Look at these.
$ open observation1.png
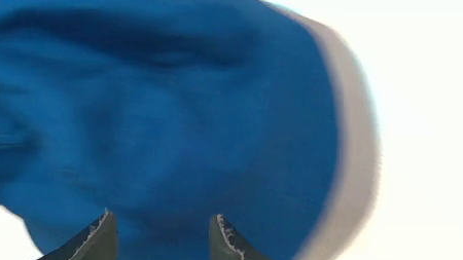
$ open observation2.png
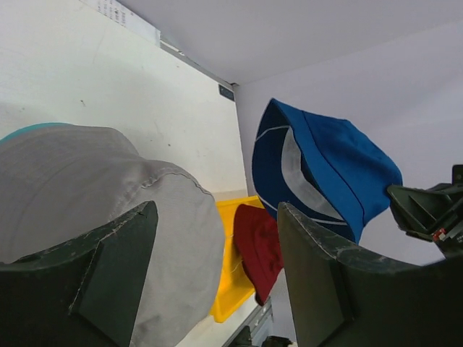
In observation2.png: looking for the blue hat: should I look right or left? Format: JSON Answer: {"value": "right"}
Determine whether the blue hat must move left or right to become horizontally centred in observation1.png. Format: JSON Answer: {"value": "right"}
